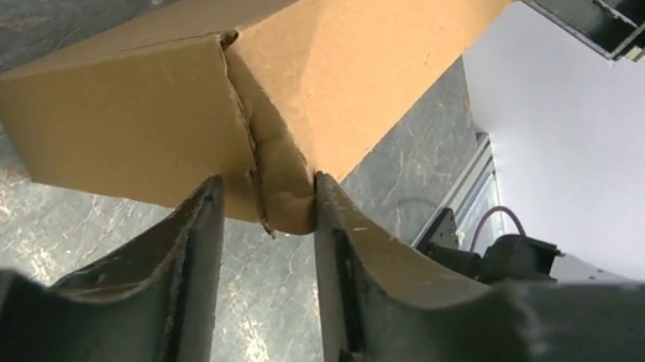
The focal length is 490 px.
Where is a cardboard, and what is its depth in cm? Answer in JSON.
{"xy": [271, 78], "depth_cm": 13.9}
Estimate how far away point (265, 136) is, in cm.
14.1
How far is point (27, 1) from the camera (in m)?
0.261
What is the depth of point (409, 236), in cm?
60.2
